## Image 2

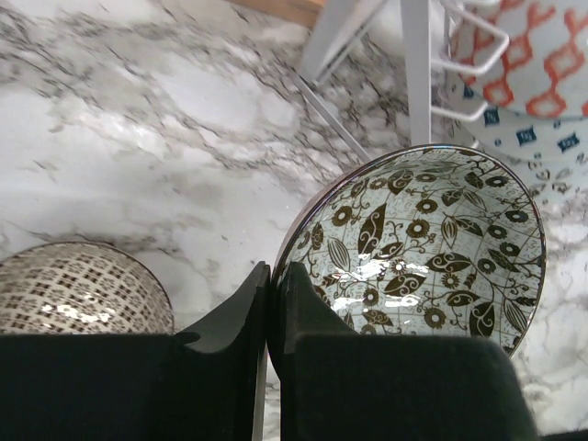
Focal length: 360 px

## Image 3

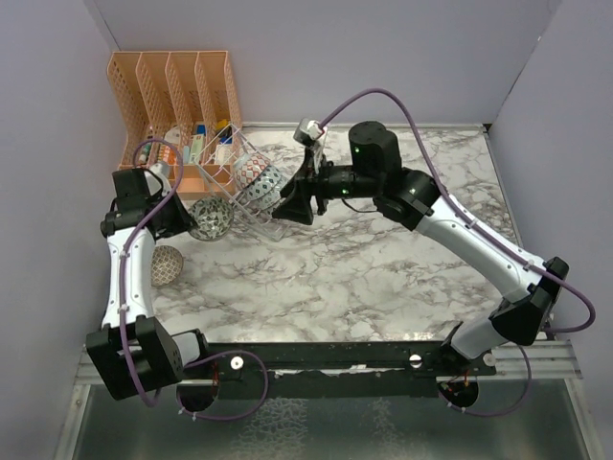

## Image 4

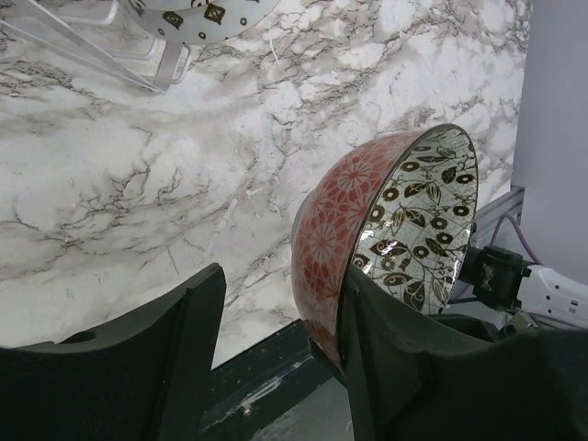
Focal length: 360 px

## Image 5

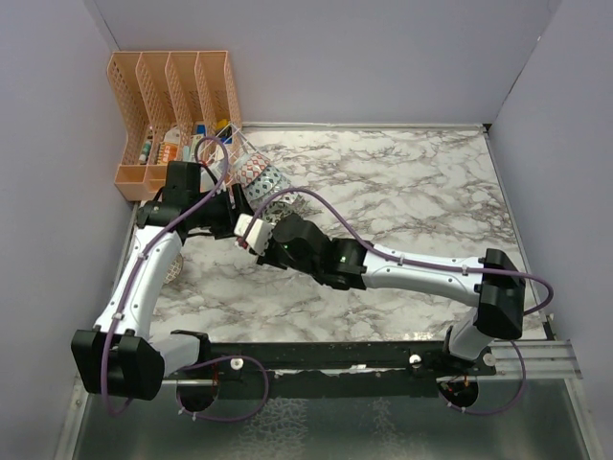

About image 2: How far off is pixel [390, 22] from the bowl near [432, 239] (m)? Roughly 0.238 m.
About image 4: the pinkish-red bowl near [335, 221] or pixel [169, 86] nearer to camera The nearer one is the pinkish-red bowl near [335, 221].
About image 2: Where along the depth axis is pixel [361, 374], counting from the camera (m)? Close to 0.031 m.
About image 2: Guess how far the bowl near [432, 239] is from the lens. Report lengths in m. 0.178 m or so.
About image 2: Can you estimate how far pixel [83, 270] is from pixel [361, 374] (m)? 0.279 m
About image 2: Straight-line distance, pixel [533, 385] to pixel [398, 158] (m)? Just about 0.512 m.
